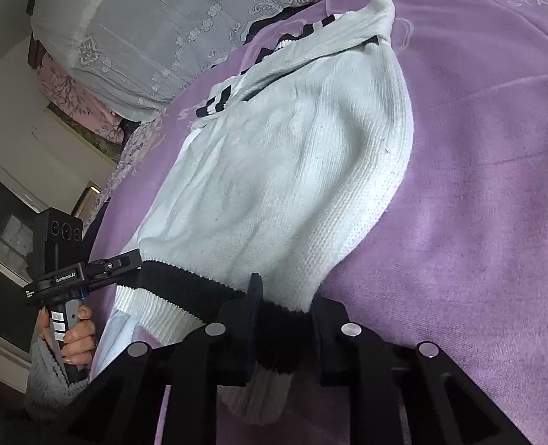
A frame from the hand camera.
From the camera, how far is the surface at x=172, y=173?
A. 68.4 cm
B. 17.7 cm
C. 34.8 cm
C
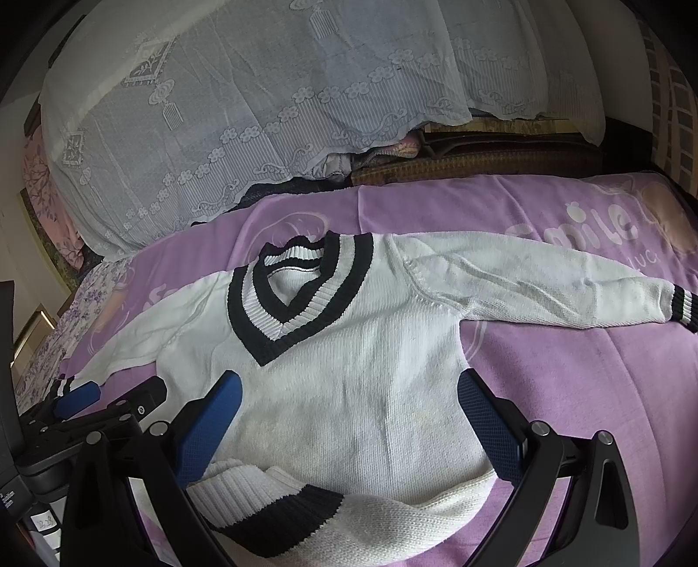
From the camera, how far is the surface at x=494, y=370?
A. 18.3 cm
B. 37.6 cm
A
